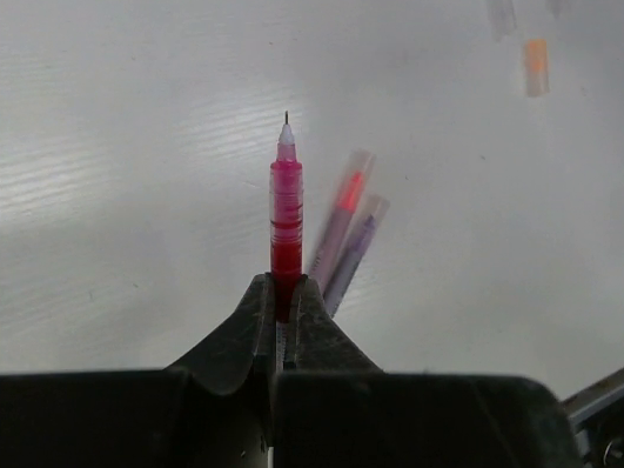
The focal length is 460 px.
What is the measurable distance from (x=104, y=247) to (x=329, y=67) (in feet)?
0.55

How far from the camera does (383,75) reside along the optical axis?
11.64 inches

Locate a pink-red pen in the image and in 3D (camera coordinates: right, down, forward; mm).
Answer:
(286, 196), at (-7, -11, 131)

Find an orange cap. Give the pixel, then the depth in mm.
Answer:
(535, 65), 343 mm

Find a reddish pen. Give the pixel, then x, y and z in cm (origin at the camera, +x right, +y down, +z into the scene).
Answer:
[343, 208], at (2.0, -1.6, 28.8)

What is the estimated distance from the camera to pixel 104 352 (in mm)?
240

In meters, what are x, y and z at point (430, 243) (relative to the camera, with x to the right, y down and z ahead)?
(0.081, 0.007, 0.315)

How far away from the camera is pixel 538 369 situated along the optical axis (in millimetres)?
358

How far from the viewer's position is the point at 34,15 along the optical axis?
0.22 metres

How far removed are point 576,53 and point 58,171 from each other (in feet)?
1.23

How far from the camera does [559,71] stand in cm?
35.3

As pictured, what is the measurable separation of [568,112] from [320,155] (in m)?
0.21

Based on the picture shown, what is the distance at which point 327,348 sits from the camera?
0.09 metres

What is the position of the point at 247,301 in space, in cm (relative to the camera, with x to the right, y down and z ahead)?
(-1.7, 1.7, 11.8)

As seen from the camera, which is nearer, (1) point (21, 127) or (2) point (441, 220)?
(1) point (21, 127)

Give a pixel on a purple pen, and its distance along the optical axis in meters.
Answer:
(357, 249), 0.293 meters

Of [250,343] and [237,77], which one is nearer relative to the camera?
[250,343]

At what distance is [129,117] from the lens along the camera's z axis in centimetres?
24.0

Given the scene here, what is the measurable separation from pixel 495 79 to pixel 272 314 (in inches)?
11.51

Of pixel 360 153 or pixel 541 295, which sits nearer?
pixel 360 153

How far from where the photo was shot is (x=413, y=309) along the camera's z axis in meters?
0.31
